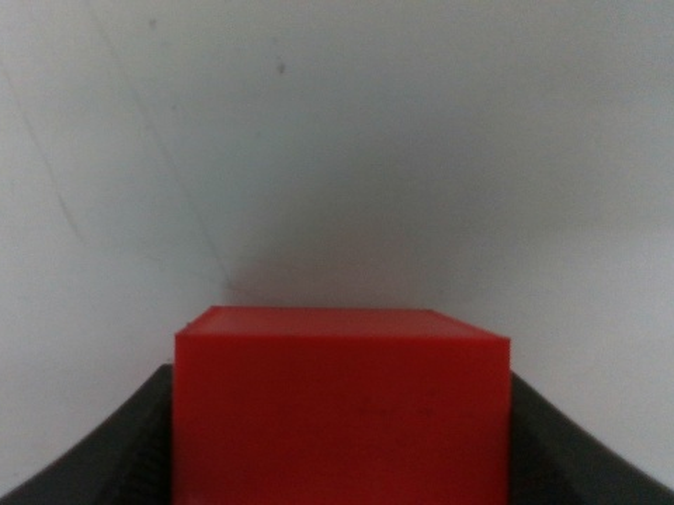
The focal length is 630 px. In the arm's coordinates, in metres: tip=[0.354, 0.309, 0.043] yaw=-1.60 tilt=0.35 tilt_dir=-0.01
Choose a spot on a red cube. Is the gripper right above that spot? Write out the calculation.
Red cube: pixel (337, 408)
Where the gripper would land: (327, 420)
Error right in the image ≈ 0.000 m
Error up in the image ≈ 0.006 m
Image right, in the arm's axes = (cos(yaw), sin(yaw)) = (cos(-1.60), sin(-1.60)) = (-0.029, -1.000)
Image up, in the arm's axes = (-sin(yaw), cos(yaw)) = (1.000, -0.029)
Move = error right × image right + error up × image up = 0.000 × (-0.029, -1.000) + 0.006 × (1.000, -0.029) = (0.006, 0.000) m
Target = tip + move = (0.354, 0.309) + (0.006, 0.000) = (0.360, 0.309) m
Distance to move = √(0.006² + 0.000²) = 0.006 m
Lined up (within 0.02 m)? 0.006 < 0.02, so yes
